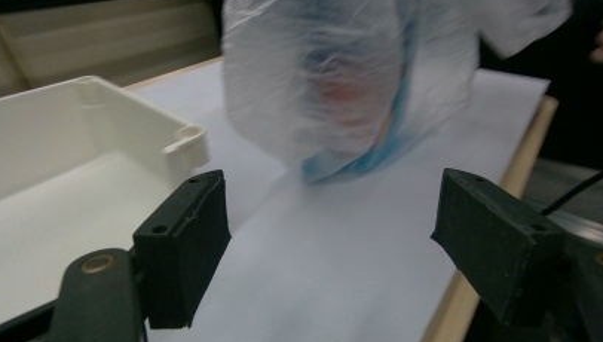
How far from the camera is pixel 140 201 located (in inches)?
11.18

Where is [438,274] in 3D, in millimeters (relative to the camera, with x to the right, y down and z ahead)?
(95, 72, 222)

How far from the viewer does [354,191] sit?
0.29m

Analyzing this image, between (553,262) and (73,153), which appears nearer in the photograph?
(553,262)

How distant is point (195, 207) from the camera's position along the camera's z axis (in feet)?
0.27

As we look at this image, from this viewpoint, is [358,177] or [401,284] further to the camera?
[358,177]

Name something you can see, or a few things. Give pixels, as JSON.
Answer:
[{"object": "bag", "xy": [343, 73]}]

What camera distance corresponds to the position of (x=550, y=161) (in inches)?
50.90

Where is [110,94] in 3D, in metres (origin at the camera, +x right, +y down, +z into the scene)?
(-0.178, -0.071, 0.297)

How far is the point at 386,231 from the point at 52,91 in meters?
0.33

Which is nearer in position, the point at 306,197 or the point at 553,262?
the point at 553,262

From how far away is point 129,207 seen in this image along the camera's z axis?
278mm

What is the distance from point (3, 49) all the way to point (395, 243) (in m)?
1.55

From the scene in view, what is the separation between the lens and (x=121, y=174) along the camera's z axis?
1.031 feet

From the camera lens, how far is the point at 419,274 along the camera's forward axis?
0.22 meters

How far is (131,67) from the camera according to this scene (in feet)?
5.14

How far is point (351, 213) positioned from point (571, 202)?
1.39 metres

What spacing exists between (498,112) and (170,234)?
45.8cm
